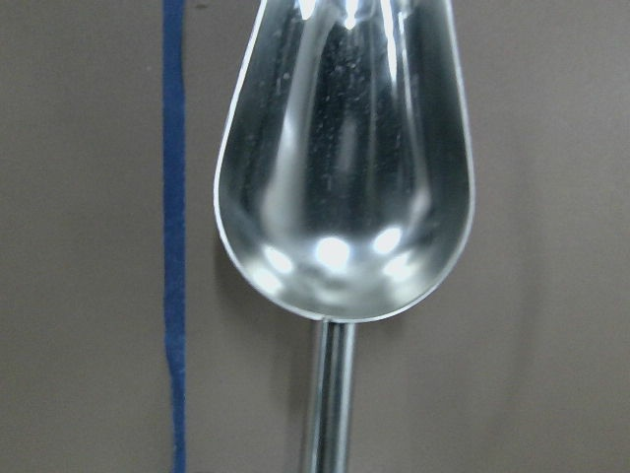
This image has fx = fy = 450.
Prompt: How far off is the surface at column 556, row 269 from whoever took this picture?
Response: 226 millimetres

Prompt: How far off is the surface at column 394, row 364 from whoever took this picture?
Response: 224 millimetres

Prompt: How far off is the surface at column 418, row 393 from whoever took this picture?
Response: 226 millimetres

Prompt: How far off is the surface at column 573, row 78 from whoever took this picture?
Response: 216 millimetres

